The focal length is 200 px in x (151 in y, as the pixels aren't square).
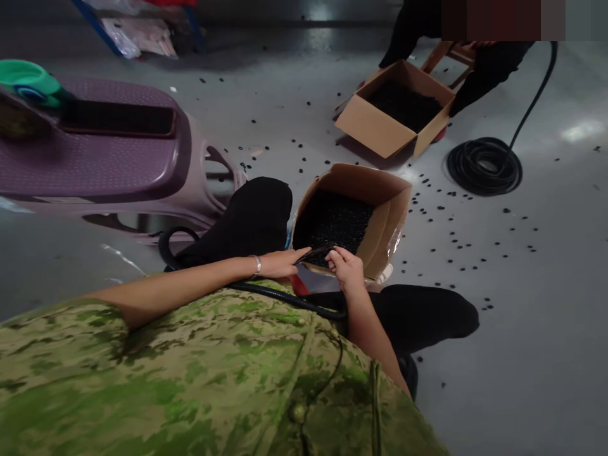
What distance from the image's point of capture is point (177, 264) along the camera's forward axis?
380mm

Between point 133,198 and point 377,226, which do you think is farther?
point 377,226

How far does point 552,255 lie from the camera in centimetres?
107.4

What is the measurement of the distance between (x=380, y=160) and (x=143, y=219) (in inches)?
43.56

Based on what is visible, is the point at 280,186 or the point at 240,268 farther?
the point at 280,186

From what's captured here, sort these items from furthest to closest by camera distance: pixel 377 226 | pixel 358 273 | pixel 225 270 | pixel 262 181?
pixel 377 226, pixel 262 181, pixel 358 273, pixel 225 270

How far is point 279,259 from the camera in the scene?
370 mm

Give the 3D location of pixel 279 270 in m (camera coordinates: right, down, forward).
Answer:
(-0.040, 0.097, 0.355)

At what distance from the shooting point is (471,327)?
37.8 centimetres

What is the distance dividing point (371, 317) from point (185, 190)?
48.5 centimetres

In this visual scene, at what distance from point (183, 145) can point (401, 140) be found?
2.648 ft

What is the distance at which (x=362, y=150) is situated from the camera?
98.6 cm

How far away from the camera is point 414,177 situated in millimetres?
1008

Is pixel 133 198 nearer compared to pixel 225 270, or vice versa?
pixel 225 270

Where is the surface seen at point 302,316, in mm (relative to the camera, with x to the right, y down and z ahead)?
(-1, 173, 298)

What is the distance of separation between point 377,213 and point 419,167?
1.723 feet

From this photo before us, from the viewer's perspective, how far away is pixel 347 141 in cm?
97.7

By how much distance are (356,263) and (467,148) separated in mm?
1165

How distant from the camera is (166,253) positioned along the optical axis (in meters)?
0.393

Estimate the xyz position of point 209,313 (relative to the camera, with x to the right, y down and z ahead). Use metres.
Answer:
(-0.122, 0.148, 0.277)

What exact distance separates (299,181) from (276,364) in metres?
0.860

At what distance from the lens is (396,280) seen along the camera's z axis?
86.1 cm

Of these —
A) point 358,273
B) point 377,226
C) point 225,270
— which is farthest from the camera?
point 377,226
